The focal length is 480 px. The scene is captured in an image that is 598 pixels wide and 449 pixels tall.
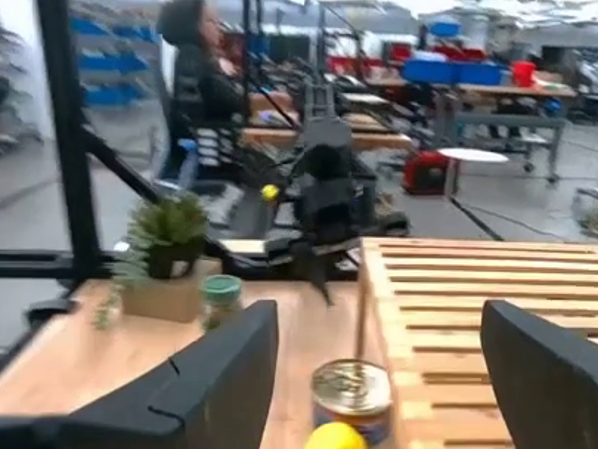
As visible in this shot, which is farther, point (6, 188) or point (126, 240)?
point (6, 188)

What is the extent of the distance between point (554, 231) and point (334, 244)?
312.5cm

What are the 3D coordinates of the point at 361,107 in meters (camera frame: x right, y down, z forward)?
(0.352, -0.657, 2.675)

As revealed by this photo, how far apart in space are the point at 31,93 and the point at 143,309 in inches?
187.30

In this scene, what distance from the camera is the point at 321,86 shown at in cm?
82.5

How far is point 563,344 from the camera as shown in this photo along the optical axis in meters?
0.075

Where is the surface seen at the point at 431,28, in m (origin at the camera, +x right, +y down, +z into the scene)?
(1.269, -1.859, 4.493)

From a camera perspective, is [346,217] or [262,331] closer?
[262,331]

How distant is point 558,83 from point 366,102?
108.34 inches

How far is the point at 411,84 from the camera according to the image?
162.12 inches

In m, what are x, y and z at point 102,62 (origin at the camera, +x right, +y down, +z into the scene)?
(-1.711, -1.416, 4.368)

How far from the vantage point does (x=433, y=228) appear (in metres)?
3.253

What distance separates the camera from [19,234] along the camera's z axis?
3058 millimetres

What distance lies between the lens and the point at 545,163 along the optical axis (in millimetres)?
4716

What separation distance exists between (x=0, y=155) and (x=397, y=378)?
496.2cm

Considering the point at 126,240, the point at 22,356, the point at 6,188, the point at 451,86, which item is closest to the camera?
the point at 22,356

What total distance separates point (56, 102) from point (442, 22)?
14.816 ft

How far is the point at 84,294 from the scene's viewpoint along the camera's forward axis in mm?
718

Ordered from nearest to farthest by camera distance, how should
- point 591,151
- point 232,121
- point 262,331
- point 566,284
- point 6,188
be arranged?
point 262,331
point 566,284
point 232,121
point 6,188
point 591,151

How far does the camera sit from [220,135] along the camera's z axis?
2305mm

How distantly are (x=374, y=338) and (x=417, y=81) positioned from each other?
12.715 feet

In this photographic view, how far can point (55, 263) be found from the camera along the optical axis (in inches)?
30.73
